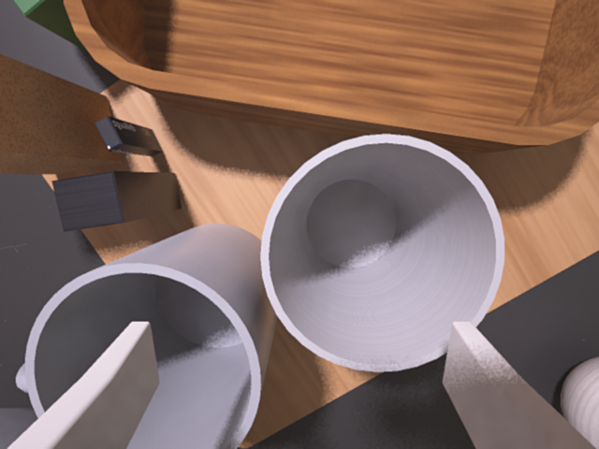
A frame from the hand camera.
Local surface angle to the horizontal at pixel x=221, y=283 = 90 degrees
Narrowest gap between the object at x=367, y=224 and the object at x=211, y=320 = 9 mm
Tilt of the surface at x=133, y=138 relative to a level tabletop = 90 degrees
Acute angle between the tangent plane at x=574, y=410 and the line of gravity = 0 degrees
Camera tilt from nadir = 8 degrees
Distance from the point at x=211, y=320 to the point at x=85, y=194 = 113 mm
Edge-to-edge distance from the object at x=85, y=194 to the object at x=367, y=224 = 68 mm
